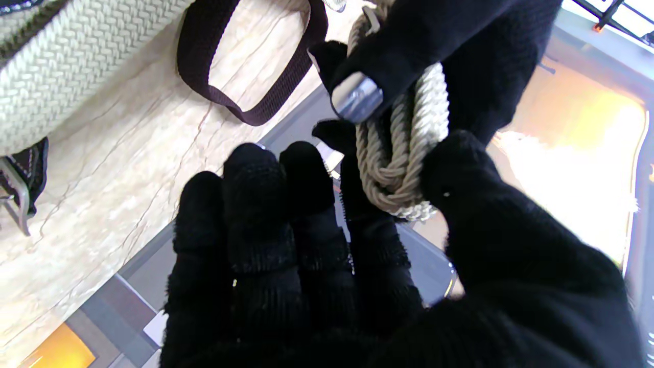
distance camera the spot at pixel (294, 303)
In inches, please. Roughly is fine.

3 in

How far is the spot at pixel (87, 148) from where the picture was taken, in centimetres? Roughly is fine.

22 cm

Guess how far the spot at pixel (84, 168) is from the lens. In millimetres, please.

226 mm

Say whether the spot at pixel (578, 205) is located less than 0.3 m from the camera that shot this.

no

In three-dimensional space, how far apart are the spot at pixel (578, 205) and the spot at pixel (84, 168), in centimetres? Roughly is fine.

72 cm

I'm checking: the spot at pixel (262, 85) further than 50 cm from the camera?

no

